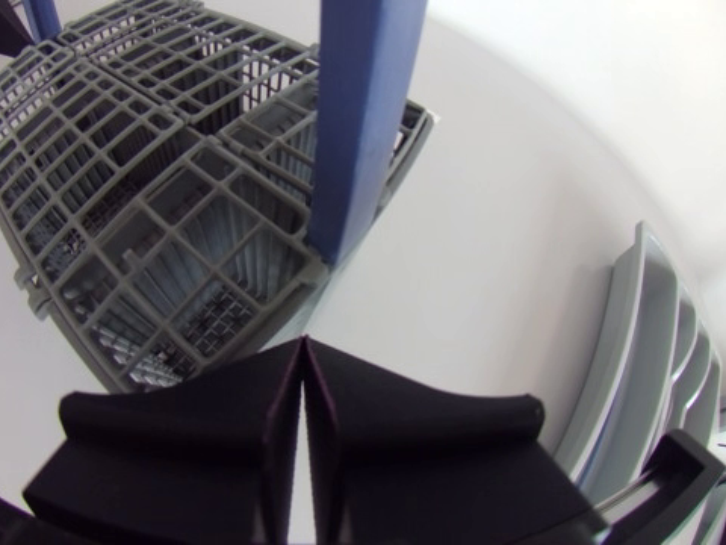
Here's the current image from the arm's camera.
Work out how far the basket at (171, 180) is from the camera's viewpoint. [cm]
roughly 9.4 cm
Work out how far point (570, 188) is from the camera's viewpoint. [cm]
roughly 34.7 cm
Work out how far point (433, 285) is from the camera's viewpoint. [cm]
roughly 24.3 cm
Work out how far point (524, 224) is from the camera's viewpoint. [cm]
roughly 29.5 cm
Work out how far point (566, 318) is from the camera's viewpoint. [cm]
roughly 26.7 cm
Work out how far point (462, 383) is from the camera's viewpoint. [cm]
roughly 21.9 cm
